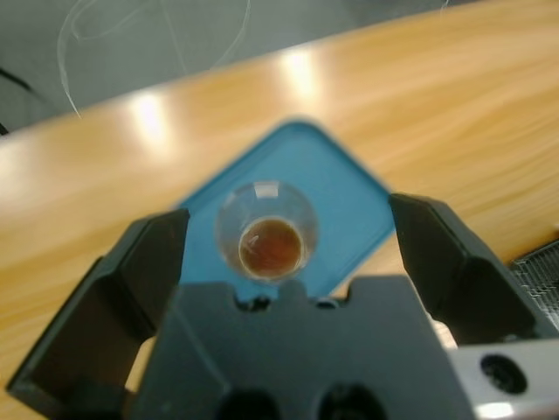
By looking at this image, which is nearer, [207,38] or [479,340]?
[479,340]

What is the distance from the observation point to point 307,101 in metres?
0.303

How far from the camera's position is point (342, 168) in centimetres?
27.9

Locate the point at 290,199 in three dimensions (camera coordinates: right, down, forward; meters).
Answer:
(0.005, -0.028, 0.269)

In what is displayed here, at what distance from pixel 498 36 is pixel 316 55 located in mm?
246

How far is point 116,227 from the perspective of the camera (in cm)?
26.4

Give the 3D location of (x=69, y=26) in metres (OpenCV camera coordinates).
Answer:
(-1.174, -1.087, 1.351)

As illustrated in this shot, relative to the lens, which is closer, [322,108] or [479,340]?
[479,340]

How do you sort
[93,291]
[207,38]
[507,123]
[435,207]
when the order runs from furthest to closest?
[207,38] > [507,123] > [435,207] > [93,291]

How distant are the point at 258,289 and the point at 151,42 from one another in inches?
63.59

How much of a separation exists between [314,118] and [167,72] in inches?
51.81

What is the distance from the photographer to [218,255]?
25.5 centimetres

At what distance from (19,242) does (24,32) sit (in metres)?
1.944

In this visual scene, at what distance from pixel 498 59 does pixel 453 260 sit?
397 mm

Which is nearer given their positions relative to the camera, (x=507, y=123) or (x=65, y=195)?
(x=65, y=195)

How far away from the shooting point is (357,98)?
30.4 centimetres

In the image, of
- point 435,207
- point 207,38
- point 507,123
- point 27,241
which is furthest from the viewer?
point 207,38

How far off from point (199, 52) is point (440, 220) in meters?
1.578

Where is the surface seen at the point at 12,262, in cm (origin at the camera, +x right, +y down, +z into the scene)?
(-27.6, 3.6, 25.5)

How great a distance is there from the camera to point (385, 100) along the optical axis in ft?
0.997

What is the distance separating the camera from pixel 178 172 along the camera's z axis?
28.0 cm

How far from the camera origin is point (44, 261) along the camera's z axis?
0.838 ft

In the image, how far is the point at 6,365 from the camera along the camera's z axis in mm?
229
